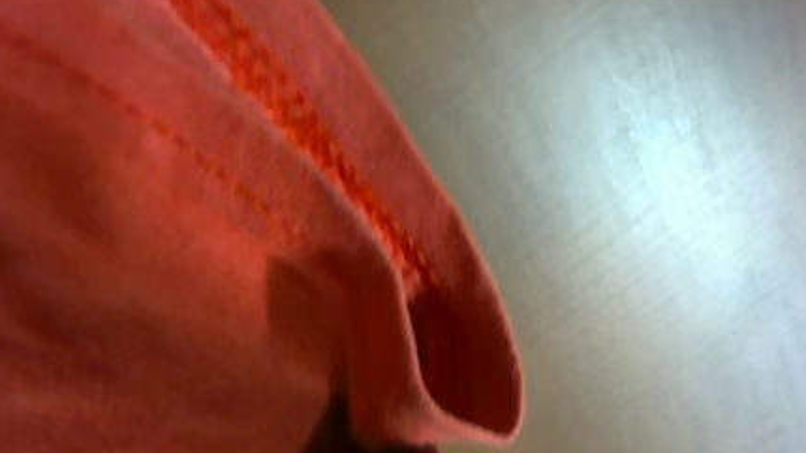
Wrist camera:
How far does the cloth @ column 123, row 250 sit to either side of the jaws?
3.3 centimeters left
